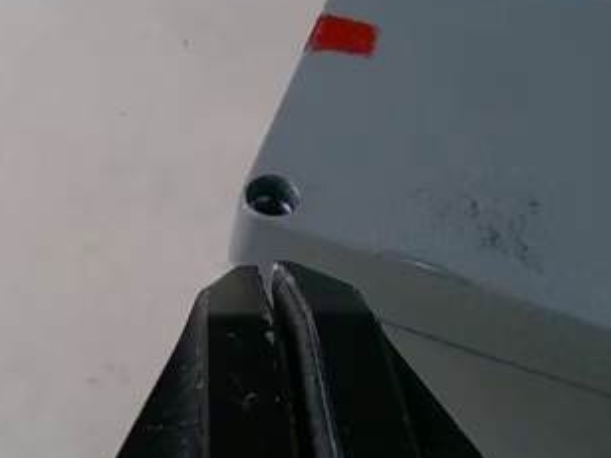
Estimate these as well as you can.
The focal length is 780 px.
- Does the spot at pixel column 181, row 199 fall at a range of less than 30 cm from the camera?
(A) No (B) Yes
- (B) Yes
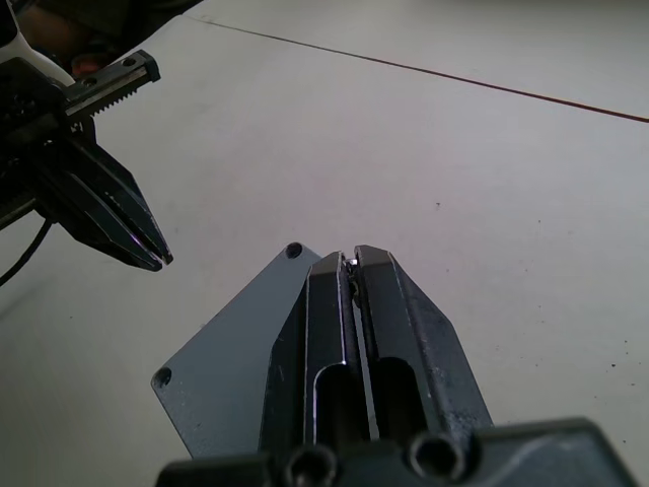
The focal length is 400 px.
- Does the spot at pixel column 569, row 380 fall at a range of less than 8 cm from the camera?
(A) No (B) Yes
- (A) No
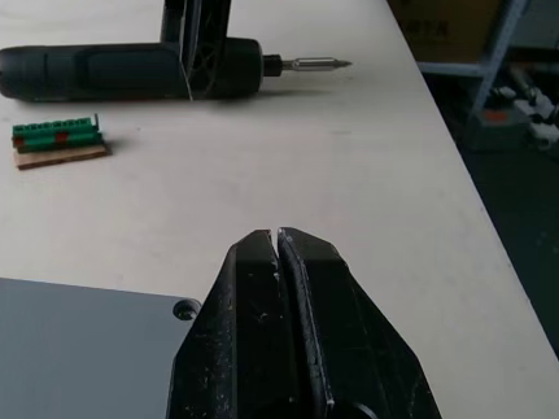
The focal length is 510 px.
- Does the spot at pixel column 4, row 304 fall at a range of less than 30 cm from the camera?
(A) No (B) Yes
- (B) Yes
